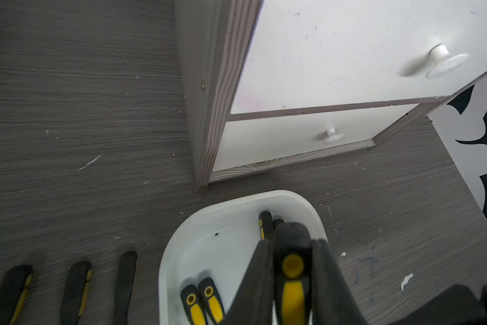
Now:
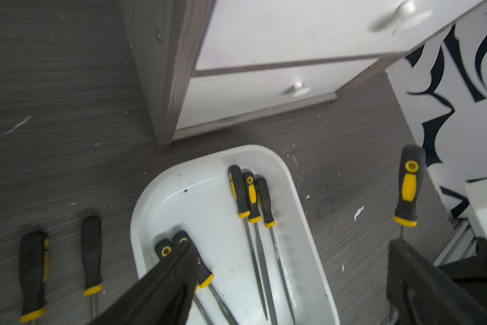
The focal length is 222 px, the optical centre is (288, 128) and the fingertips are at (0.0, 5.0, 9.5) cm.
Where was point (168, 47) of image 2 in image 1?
[208, 95]
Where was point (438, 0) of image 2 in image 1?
[476, 42]
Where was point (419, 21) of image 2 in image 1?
[454, 65]
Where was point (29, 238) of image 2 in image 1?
[76, 267]
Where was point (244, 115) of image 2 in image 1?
[278, 160]
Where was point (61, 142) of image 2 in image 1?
[118, 179]
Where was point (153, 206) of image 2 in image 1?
[184, 248]
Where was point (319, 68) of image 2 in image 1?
[352, 114]
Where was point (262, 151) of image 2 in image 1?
[294, 198]
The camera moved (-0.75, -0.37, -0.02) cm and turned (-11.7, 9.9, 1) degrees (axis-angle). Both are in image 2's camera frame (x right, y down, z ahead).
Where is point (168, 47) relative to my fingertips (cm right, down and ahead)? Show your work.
Same point in image 1: (208, 95)
Lens distortion: small
Without the rotation = (208, 95) rotated by (11.7, -9.9, -1) degrees = (154, 43)
Shift in x = 154 - 168 = -14 px
Pixels from centre = 154 - 288 = -134 px
Depth = (focal length * move right - pixels from centre * move ahead) / shift = (222 * (-0.75) - (-134) * (-0.02)) / (-14) = (-166.5 - 2.68) / (-14) = -169.18 / (-14) = 12.1 cm
Right of the camera: about -6.6 cm
Down from the camera: about -4.2 cm
From the fingertips = (right, down, depth) - fingertips = (-6.6, -4.2, 12.1) - (0.0, 5.0, 9.5) = (-6.6, -9.2, 2.6) cm
Between the fingers? no
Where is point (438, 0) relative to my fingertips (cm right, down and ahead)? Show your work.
Same point in image 1: (476, 42)
Lens distortion: small
Without the rotation = (476, 42) rotated by (11.7, -9.9, -1) degrees = (431, -3)
Shift in x = 431 - 438 = -7 px, too small to triangulate
Depth by eye: about 19.4 cm
Right of the camera: about 13.1 cm
Down from the camera: about -10.5 cm
From the fingertips = (right, down, depth) - fingertips = (13.1, -10.5, 19.4) - (0.0, 5.0, 9.5) = (13.1, -15.5, 9.9) cm
Between the fingers? no
